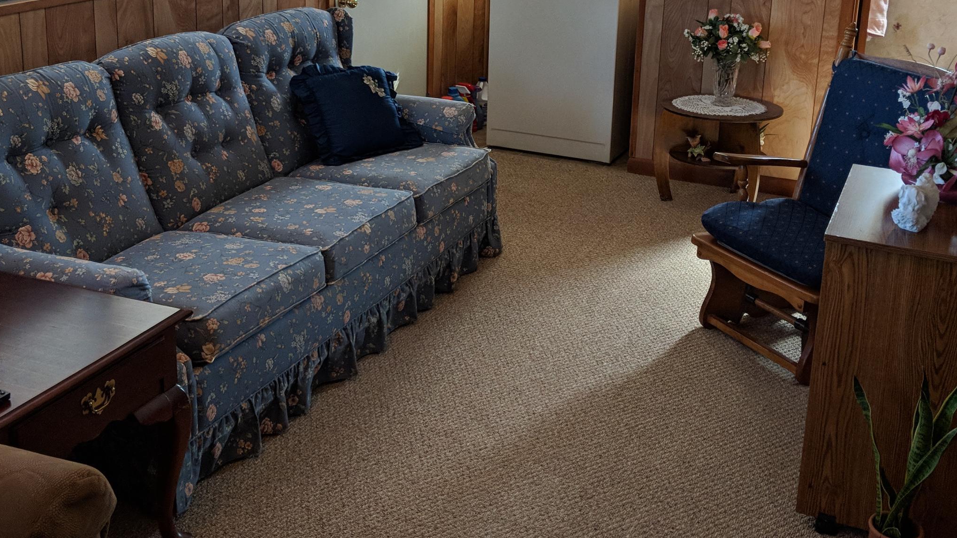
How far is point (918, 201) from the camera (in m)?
2.491
